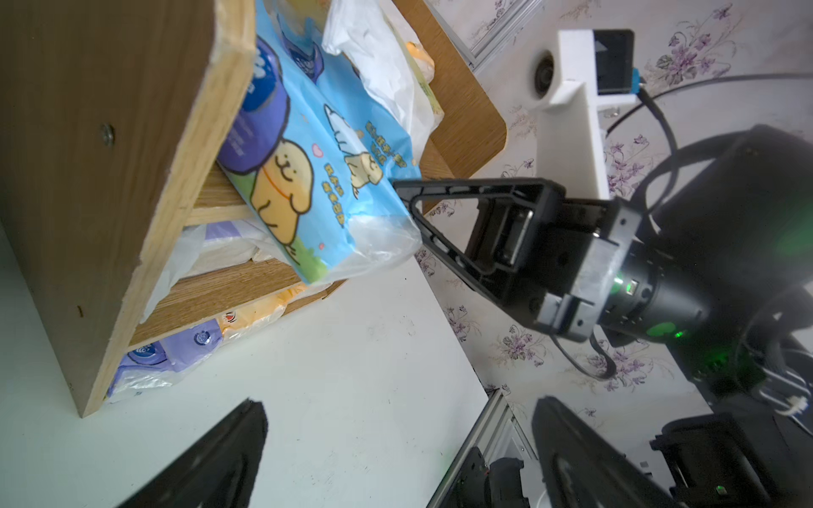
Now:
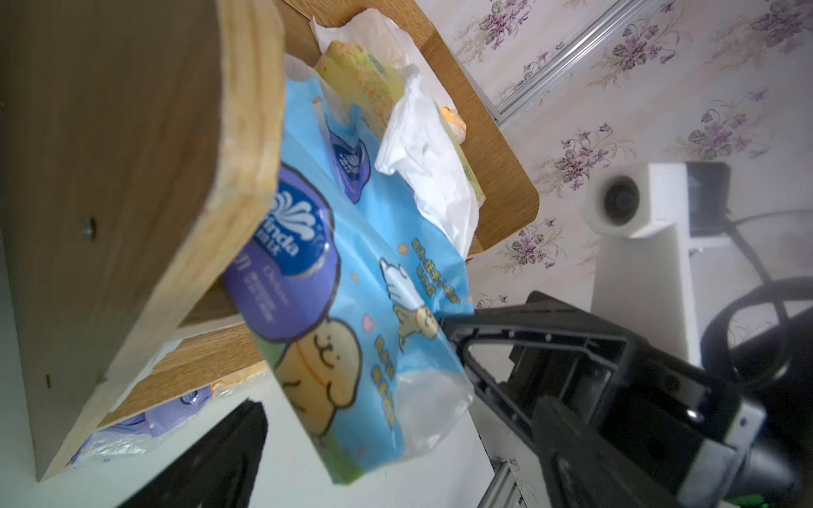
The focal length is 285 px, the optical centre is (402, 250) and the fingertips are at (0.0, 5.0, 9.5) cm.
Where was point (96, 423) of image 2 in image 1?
[128, 340]
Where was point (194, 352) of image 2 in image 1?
[202, 288]
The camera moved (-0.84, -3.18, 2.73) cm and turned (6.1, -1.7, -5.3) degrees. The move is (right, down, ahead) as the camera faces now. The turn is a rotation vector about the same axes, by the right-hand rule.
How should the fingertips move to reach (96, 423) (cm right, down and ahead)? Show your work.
In image 1: (128, 340)
Lens distortion: small
Corrected for the turn = (128, 340) rotated by (-6.1, 1.7, 5.3) degrees = (126, 345)
Shift in y = 345 - 423 = -78 px
Pixels from centre = 345 - 250 = 95 px
Depth = (focal length * move down - pixels from centre * move ahead) / shift = (285 * (-3.18) - 95 * 2.73) / (-78) = (-906.3 - 259.35) / (-78) = -1165.65 / (-78) = 14.9 cm
Right of the camera ≈ -16.1 cm
Down from the camera ≈ 8.5 cm
From the fingertips = (right, down, depth) - fingertips = (-16.1, 8.5, 14.9) - (0.0, 5.0, 9.5) = (-16.1, 3.5, 5.4) cm
Between the fingers? no
